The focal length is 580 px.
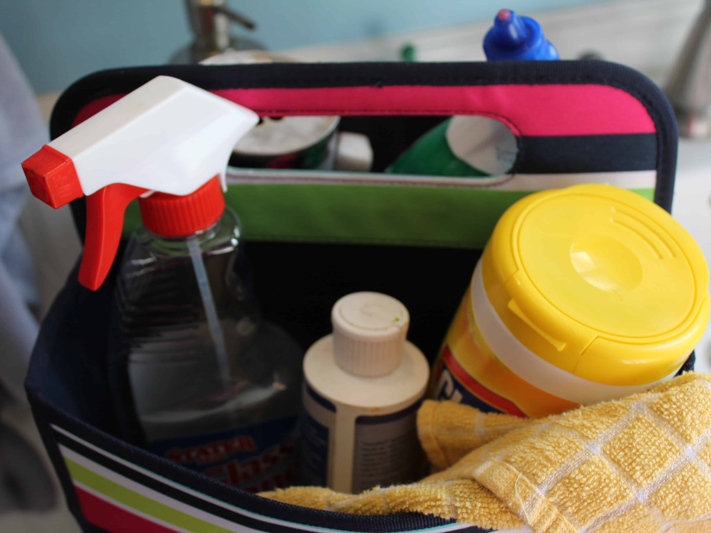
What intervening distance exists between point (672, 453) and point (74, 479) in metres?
0.27

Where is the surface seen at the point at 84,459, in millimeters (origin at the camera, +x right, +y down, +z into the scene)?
(-124, 88, 266)

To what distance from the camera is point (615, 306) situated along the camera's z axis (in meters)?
0.24

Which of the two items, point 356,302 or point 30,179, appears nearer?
point 30,179

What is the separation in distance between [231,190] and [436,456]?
189 mm

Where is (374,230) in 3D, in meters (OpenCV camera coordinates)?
(0.01, -0.02, 0.35)

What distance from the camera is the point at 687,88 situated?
0.60m

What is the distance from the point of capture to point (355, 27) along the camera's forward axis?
23.9 inches

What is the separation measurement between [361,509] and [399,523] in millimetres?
29

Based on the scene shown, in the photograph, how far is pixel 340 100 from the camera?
0.99 feet

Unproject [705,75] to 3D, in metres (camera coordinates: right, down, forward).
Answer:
(0.36, -0.20, 0.59)

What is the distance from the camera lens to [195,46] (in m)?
0.51

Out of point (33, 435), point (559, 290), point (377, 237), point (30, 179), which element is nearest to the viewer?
point (30, 179)

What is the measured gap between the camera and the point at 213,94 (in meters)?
0.28

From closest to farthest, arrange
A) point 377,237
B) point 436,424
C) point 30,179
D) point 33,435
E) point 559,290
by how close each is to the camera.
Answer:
point 30,179
point 559,290
point 436,424
point 377,237
point 33,435

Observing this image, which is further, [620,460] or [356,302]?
[356,302]

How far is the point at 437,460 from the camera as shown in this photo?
0.30 metres

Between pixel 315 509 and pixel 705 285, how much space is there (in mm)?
193

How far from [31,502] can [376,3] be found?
60 cm

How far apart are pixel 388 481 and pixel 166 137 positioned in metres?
0.23

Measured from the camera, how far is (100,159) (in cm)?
22

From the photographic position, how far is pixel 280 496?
28 centimetres
